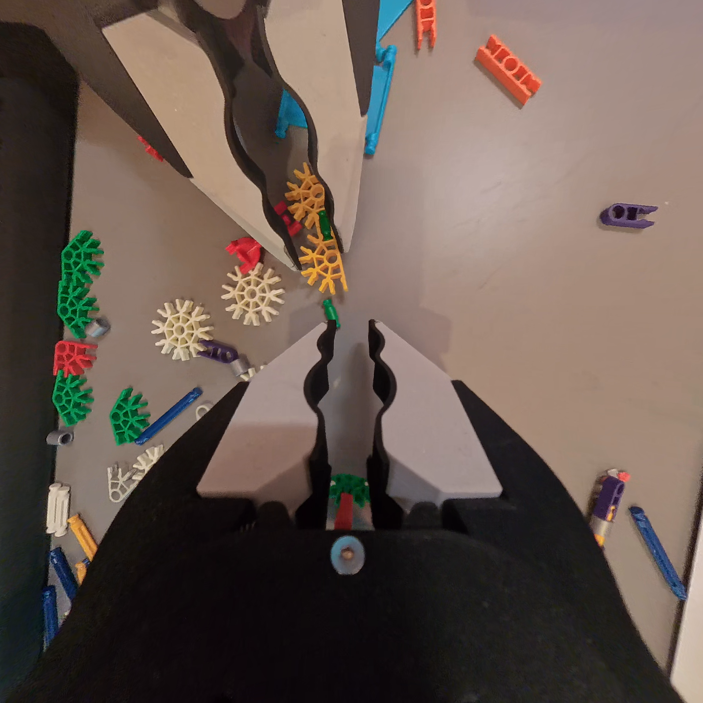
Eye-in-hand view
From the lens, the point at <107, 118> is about 18.4 centimetres away.
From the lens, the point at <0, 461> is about 18.4 centimetres away.
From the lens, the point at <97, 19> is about 8.1 centimetres away.
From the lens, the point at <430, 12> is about 15.8 centimetres away.
